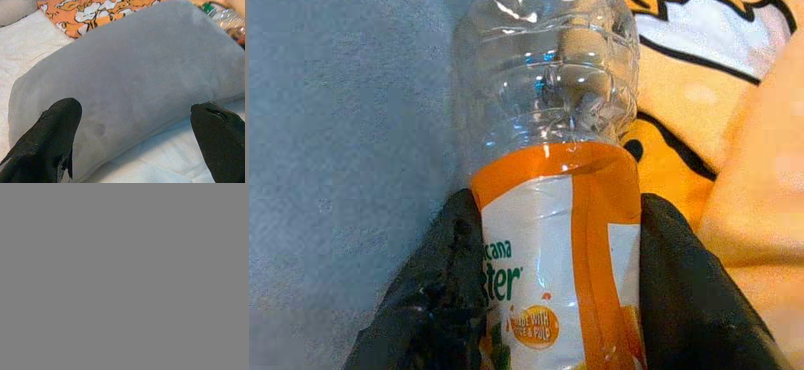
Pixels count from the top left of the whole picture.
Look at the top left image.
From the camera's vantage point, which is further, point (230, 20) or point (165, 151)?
point (230, 20)

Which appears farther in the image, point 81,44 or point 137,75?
point 81,44

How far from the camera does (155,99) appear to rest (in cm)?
22.2

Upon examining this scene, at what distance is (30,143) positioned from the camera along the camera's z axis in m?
0.06

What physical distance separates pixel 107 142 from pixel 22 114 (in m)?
0.12

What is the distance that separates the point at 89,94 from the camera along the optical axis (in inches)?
8.69

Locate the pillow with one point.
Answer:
(128,77)

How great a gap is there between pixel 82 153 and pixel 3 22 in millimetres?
979

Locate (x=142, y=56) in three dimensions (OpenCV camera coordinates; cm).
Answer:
(2.8, -4.8, 24.1)

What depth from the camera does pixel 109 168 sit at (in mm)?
278

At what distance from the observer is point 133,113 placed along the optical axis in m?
0.22

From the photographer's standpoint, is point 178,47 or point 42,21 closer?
point 178,47

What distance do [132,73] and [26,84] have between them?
0.17 meters

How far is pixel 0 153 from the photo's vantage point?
0.35 meters

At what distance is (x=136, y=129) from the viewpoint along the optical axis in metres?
0.22

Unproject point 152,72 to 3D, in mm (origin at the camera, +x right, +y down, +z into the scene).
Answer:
(40, -24, 230)

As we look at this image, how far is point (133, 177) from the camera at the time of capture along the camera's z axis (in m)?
0.27

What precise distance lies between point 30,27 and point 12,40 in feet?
0.34
